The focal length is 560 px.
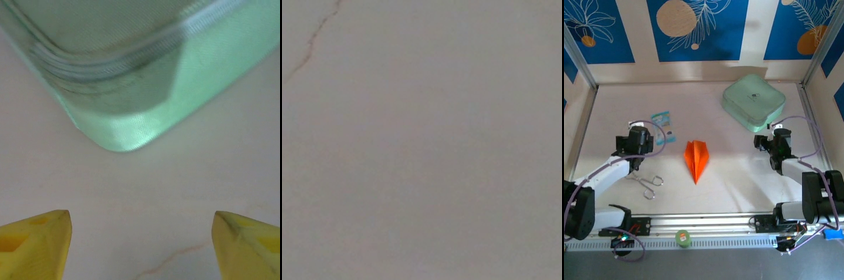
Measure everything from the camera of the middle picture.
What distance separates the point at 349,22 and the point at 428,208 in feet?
0.34

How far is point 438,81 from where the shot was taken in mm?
236

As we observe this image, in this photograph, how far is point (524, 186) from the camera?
20.5 centimetres

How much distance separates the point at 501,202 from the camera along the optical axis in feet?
0.67

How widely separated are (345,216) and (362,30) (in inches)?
3.57

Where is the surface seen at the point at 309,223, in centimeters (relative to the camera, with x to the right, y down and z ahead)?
(-4.5, 3.4, 22.0)

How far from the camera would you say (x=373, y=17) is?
26.2 centimetres

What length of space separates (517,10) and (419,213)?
0.318 feet

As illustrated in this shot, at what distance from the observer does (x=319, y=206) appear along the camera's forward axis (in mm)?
223

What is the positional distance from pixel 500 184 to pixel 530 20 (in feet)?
0.24

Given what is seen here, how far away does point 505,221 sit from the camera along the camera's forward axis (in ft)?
0.66

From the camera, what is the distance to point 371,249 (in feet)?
0.69

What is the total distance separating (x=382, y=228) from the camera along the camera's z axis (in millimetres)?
212

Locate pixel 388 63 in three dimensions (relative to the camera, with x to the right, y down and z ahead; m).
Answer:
(-0.015, -0.033, 0.247)

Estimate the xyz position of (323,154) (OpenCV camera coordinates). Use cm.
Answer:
(-4.2, 0.6, 23.4)

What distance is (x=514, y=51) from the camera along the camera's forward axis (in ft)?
0.77
